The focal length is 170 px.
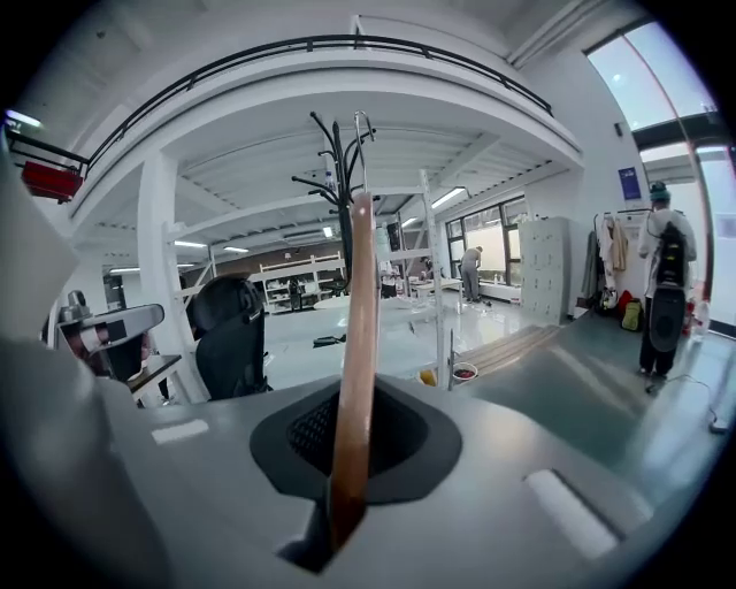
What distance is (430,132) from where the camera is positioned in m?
1.539

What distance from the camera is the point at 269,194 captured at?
2.528 metres

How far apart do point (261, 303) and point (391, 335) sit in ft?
4.463

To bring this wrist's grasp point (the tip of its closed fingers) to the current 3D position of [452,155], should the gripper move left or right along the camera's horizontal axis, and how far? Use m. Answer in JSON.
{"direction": "right", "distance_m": 1.263}

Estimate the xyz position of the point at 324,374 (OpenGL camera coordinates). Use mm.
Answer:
(-332, -669, -1271)

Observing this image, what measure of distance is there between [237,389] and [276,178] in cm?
267.6

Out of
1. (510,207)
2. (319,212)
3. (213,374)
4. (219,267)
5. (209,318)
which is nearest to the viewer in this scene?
(213,374)

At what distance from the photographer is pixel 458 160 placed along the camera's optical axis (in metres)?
2.028

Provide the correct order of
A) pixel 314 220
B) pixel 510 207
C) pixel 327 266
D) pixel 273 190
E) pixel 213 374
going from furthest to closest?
pixel 510 207
pixel 273 190
pixel 314 220
pixel 327 266
pixel 213 374

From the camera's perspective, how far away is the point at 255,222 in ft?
3.604

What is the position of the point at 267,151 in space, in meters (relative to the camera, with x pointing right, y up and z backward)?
(-1.105, 1.538, -1.463)

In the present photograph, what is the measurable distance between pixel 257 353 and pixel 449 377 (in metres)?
1.459

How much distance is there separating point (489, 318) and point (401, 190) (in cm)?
321.3

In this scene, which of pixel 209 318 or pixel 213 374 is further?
pixel 209 318

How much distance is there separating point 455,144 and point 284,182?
2.493 metres

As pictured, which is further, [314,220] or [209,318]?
[314,220]

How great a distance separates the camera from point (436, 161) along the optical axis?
87.03 inches

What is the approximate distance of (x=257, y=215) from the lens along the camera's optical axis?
95.7 centimetres

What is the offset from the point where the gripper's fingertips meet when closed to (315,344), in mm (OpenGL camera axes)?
(-568, -562, -1747)

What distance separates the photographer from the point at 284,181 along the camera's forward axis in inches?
87.66

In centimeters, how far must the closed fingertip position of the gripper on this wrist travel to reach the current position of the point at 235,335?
57.0

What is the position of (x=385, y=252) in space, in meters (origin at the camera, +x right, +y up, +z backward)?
(0.118, 0.234, -1.071)

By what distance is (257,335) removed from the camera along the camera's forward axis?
0.697 m

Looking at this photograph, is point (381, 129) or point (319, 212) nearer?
point (319, 212)

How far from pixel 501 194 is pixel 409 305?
3812 mm

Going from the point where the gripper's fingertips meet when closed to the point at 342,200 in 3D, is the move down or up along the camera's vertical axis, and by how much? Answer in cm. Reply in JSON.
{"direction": "up", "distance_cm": 38.3}

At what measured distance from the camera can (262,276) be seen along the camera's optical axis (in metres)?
0.940
